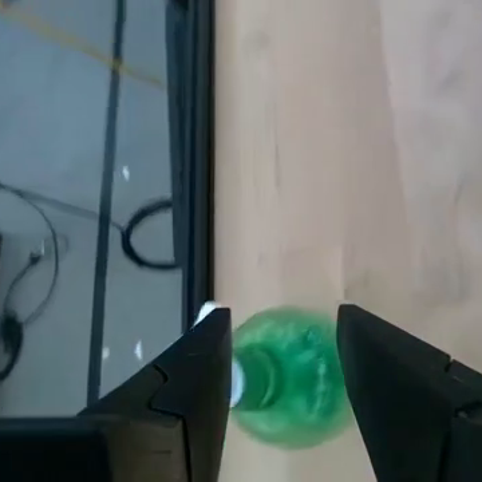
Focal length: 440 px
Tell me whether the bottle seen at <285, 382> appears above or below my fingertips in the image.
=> below
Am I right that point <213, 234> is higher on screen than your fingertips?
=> yes
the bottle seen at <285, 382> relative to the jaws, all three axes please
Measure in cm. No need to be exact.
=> 1 to the right, 10 down and 10 forward
